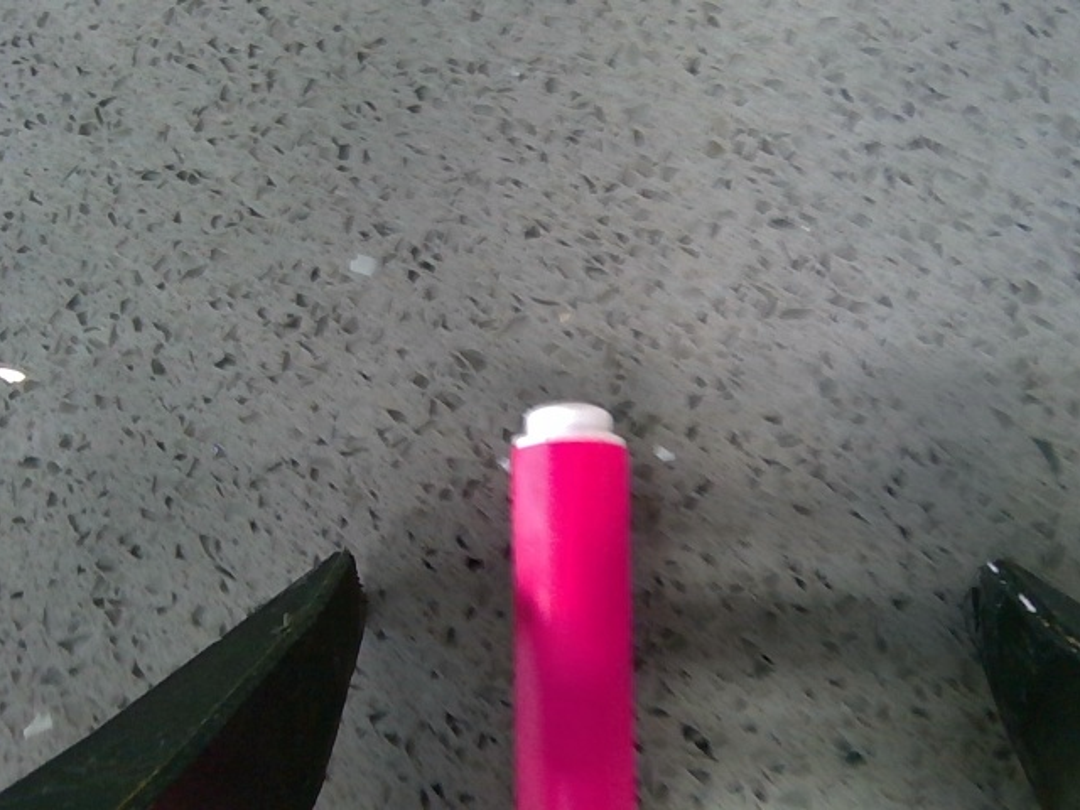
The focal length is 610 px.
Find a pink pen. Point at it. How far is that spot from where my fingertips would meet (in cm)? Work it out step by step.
Where the fingertips would meet: pixel (636, 554), depth ≈ 10.0 cm
Pink pen: pixel (567, 454), depth ≈ 8.5 cm
Forward = object depth - fingertip depth = 8.5 - 10.0 = -1.5 cm
Right of the fingertips ≈ -1.1 cm
Down from the fingertips ≈ -1.7 cm
Straight-line distance = √(forward² + right² + down²) = √((-1.5)² + (-1.1)² + (-1.7)²) = 2.5 cm
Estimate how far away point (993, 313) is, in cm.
10.2
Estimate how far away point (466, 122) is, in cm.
11.2
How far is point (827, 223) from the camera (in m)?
0.11
